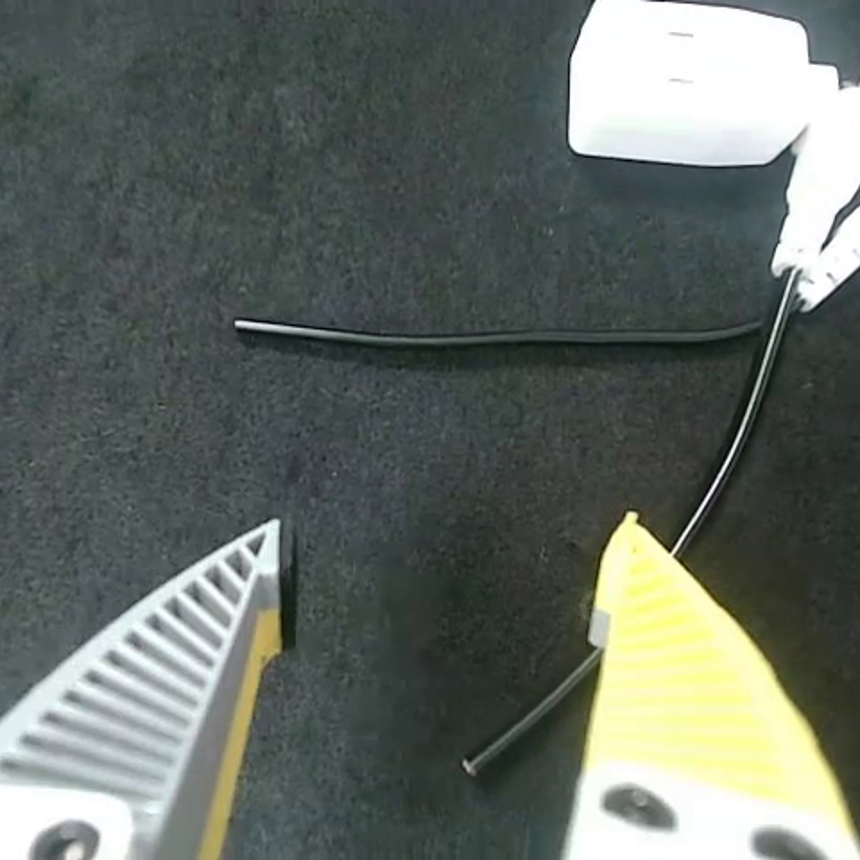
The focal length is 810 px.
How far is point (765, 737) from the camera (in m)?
0.088
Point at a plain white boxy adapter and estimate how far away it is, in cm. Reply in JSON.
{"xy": [674, 81], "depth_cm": 17.6}
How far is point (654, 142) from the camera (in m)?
0.186
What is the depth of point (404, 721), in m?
0.164
